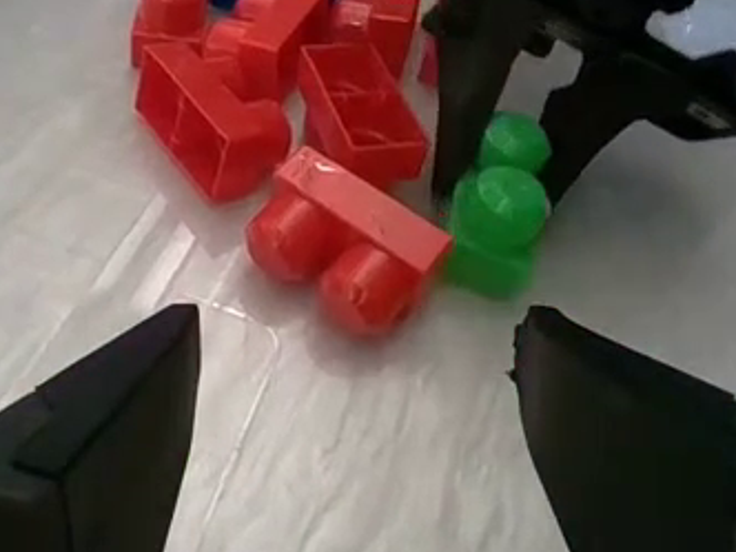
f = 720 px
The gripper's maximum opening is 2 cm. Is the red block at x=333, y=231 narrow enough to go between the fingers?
Nope.
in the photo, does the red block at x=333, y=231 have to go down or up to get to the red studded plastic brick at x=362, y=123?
Up.
